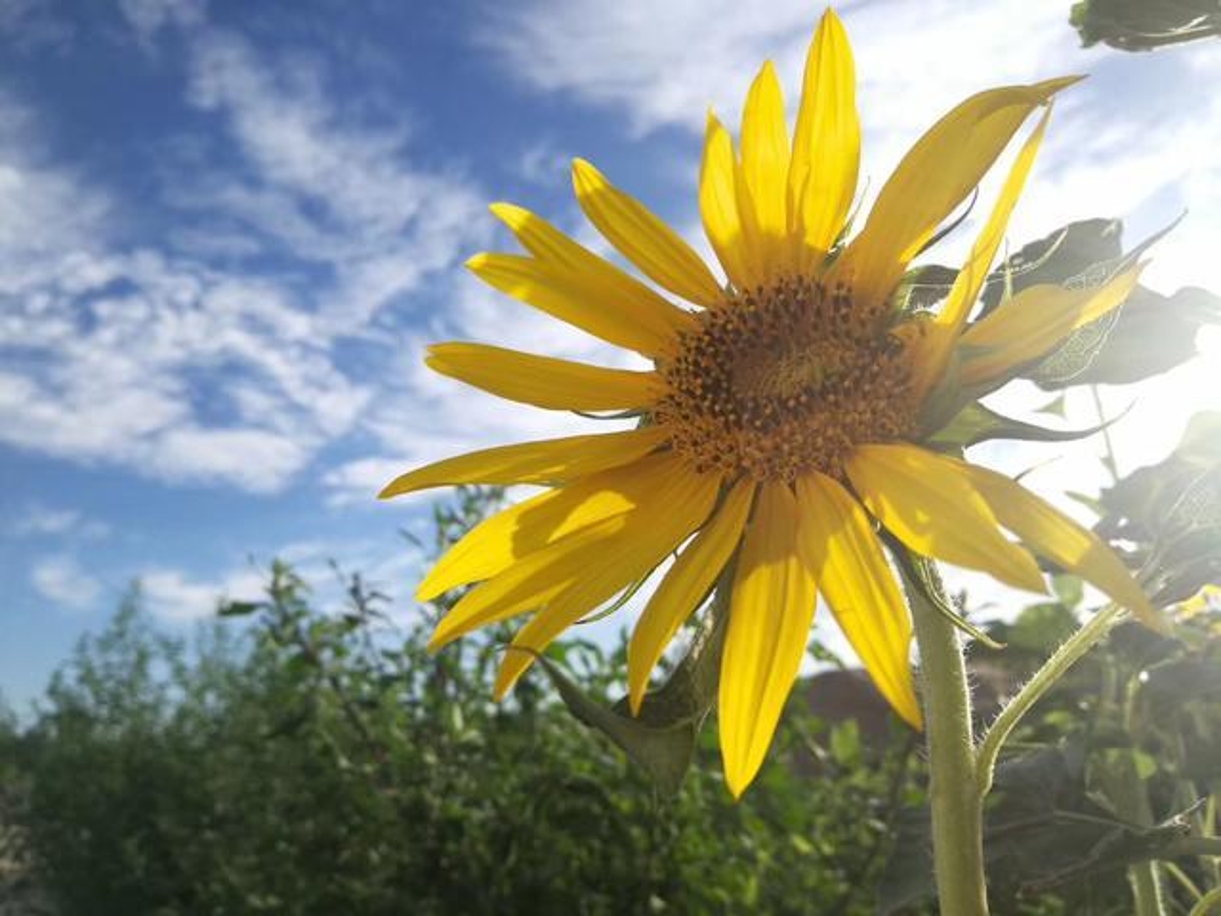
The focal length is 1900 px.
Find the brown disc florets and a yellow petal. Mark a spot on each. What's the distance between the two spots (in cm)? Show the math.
Brown disc florets: at (785, 384), depth ~ 33.6 cm
Yellow petal: at (764, 636), depth ~ 28.6 cm
Offset across the image ~ 4.0 cm
Depth offset = 33.6 - 28.6 = 5.0 cm
Total distance = sqrt(offset across the image**2 + depth offset**2) = sqrt(4.0**2 + 5.0**2) = 6.4 cm
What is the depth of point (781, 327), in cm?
32.7
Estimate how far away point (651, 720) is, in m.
0.272
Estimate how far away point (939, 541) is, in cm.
26.5
